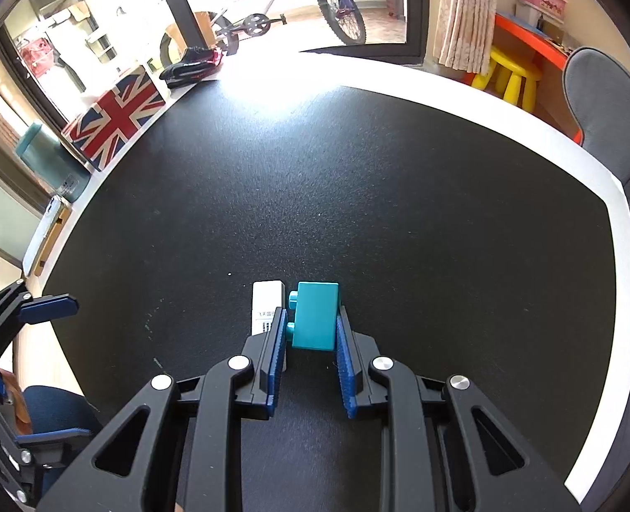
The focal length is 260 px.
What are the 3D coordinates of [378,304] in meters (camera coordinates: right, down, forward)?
(0.040, 0.030, 0.154)

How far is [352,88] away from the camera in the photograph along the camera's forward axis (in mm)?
253

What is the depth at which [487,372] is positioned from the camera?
12.4 cm

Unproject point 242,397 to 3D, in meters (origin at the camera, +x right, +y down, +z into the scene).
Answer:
(-0.022, 0.043, 0.067)

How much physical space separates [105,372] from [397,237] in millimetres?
275

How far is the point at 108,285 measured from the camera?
193 millimetres

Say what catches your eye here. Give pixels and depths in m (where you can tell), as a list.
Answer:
- white box (265,305): 0.154 m
- teal container (49,162)
- Union Jack box (115,122): 0.265 m
- black table (350,191): 0.191 m
- teal toy brick (315,316): 0.113 m

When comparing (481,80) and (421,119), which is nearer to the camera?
(421,119)

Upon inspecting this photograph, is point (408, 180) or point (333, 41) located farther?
point (333, 41)

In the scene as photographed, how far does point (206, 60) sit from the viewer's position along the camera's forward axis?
1.099 ft

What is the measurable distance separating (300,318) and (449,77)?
4.526 ft

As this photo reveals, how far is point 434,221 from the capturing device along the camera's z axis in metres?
0.171

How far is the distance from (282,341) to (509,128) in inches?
12.40

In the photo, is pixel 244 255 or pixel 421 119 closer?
pixel 244 255

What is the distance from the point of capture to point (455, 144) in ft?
0.652

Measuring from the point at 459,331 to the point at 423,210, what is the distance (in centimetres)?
9.0

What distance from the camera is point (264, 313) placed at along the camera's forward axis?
15.2cm

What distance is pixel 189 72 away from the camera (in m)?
0.323
